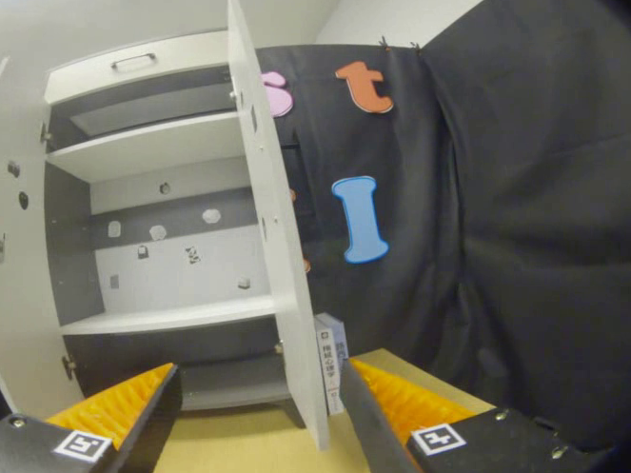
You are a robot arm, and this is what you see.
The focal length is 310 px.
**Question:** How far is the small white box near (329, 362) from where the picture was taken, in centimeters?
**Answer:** ~67.7cm.

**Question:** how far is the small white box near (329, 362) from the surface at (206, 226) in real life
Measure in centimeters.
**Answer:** ~52.7cm.

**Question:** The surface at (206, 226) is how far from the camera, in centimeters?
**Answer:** ~80.9cm.

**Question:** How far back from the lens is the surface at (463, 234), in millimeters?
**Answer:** ~1054mm.

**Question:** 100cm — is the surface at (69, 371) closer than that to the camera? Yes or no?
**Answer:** Yes.

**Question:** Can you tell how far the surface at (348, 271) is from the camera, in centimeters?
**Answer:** ~100.4cm.

